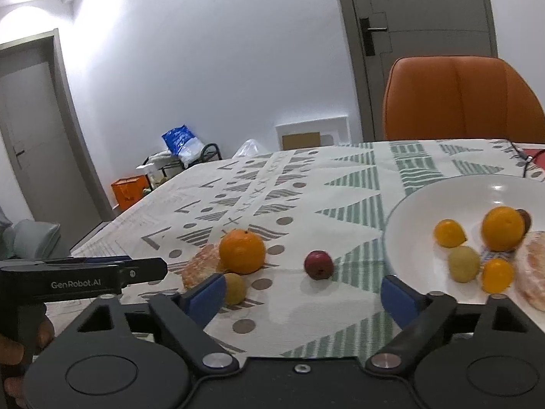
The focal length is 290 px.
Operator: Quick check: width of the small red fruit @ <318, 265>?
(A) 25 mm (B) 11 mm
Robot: A
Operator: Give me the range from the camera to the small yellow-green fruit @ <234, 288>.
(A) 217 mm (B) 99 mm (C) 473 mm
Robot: A
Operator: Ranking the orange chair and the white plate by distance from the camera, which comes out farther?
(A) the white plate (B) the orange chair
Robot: B
